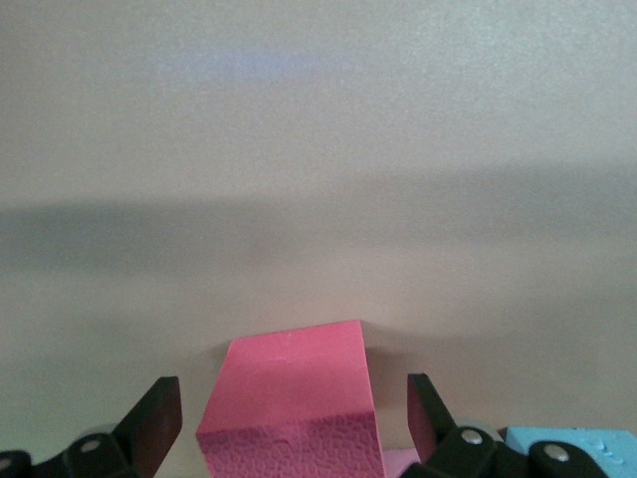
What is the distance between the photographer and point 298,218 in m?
0.17

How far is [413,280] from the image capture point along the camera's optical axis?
17.2 centimetres

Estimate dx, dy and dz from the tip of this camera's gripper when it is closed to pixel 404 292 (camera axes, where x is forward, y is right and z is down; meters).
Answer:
(0.010, 0.048, -0.036)

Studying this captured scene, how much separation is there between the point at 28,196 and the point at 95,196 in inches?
1.19

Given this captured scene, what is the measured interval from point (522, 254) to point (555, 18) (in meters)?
0.09

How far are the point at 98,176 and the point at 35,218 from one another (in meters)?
0.04

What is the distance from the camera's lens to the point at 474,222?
164 millimetres

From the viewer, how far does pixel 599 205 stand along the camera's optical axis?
160 mm

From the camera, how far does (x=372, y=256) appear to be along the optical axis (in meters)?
0.17

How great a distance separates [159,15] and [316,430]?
0.530 feet

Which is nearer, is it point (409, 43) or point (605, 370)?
point (409, 43)

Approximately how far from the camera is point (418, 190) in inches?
6.34

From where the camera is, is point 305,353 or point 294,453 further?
point 305,353

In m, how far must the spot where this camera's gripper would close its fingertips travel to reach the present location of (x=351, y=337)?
0.03

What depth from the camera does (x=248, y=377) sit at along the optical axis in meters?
0.15

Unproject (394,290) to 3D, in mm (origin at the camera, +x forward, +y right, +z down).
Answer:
(173, 33, 22)

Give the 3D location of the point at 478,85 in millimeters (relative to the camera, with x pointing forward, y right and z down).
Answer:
(149, 61, -61)

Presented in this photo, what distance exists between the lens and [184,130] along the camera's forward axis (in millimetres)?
157

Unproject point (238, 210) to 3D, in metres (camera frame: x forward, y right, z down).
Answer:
(0.166, -0.035, -0.013)

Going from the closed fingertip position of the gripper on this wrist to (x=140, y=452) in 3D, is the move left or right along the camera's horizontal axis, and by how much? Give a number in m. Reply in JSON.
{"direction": "left", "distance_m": 0.043}

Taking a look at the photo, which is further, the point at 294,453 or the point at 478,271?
the point at 478,271

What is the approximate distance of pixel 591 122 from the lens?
15.2 cm

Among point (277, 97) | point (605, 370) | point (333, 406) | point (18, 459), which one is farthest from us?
point (605, 370)

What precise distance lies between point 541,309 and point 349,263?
0.297 ft

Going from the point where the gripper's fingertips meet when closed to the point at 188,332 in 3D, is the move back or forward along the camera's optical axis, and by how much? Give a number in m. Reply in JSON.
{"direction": "forward", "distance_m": 0.019}

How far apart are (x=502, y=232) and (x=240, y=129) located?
119 millimetres

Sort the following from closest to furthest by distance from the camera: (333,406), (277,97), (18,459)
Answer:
1. (18,459)
2. (333,406)
3. (277,97)
